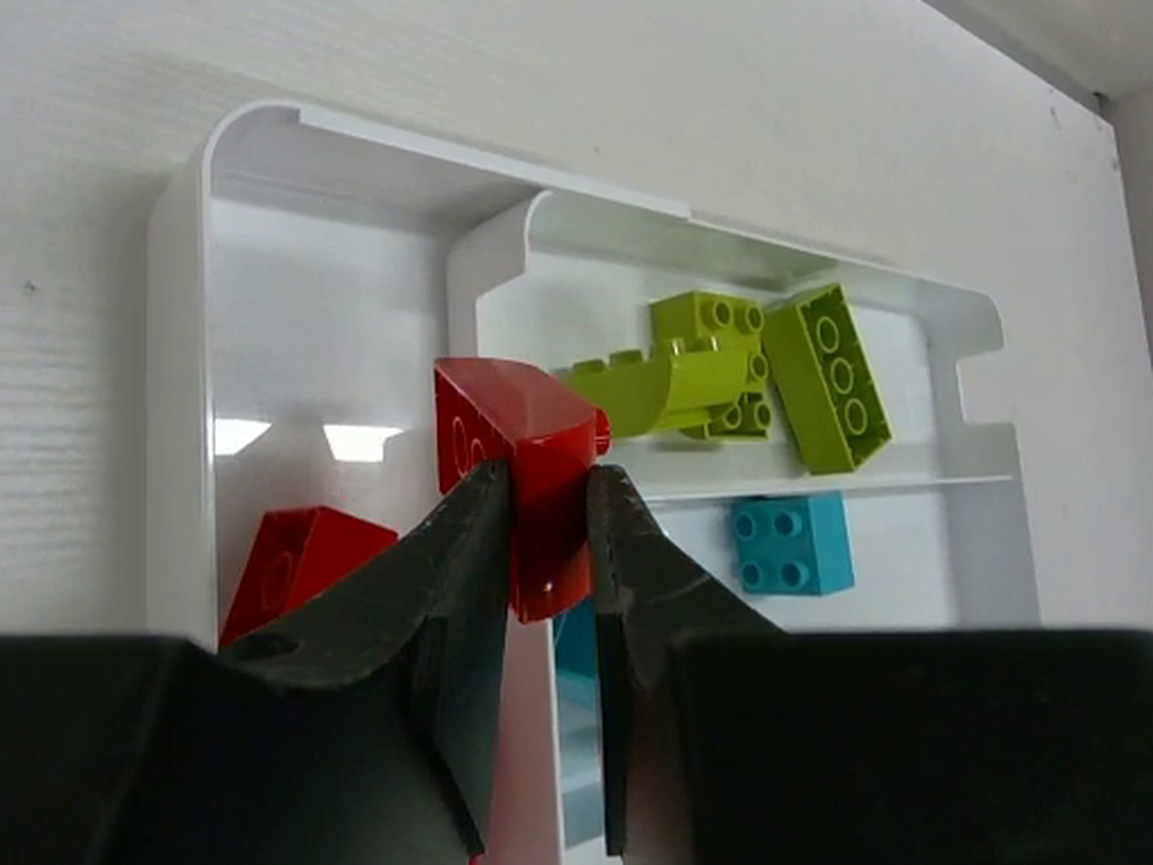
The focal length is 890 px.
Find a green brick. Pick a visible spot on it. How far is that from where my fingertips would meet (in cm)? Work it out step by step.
Where the fingertips would meet: pixel (563, 482), depth ≈ 14.9 cm
Green brick: pixel (812, 345), depth ≈ 31.6 cm
Forward = object depth − fingertip depth = 31.6 − 14.9 = 16.7 cm
Right of the fingertips ≈ 8.2 cm
Down from the fingertips ≈ -3.1 cm
Straight-line distance = √(forward² + right² + down²) = √(16.7² + 8.2² + (-3.1)²) = 18.9 cm
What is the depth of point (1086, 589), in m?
0.49
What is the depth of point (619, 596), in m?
0.09
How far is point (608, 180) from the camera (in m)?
0.29
